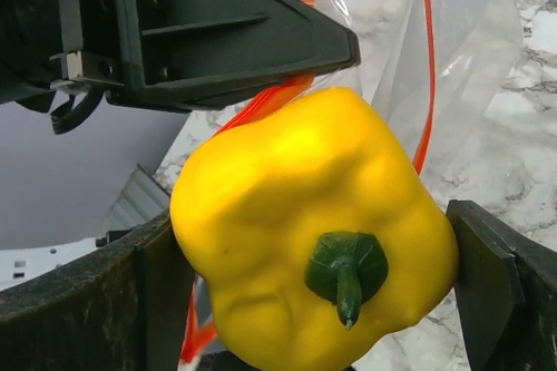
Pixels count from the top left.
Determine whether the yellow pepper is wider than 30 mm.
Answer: yes
